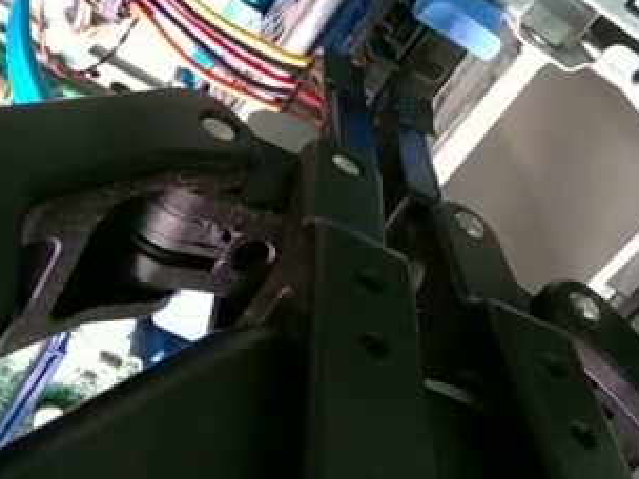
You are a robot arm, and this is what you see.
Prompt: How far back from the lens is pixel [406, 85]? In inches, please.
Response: Approximately 6.4 in.

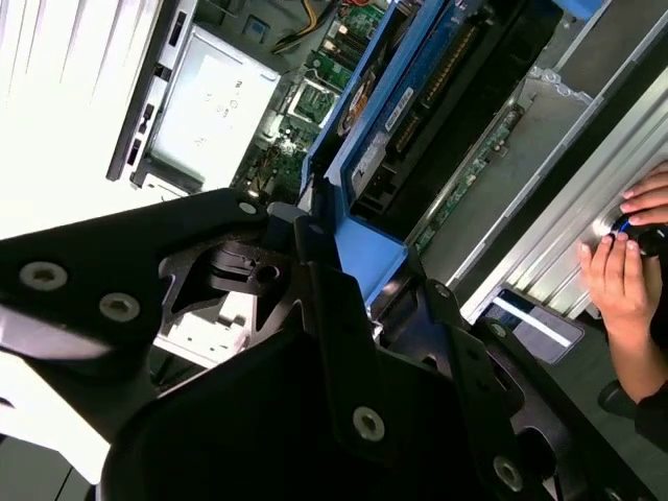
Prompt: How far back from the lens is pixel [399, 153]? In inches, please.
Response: Approximately 5.2 in.

